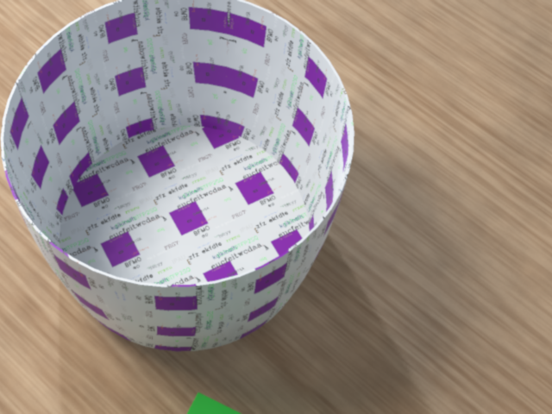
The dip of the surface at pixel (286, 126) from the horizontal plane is 82°.
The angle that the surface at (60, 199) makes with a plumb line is 11°.
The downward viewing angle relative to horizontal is 61°.
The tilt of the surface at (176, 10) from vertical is 1°.
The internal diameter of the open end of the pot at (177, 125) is 245 millimetres.
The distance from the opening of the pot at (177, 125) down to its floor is 161 millimetres.
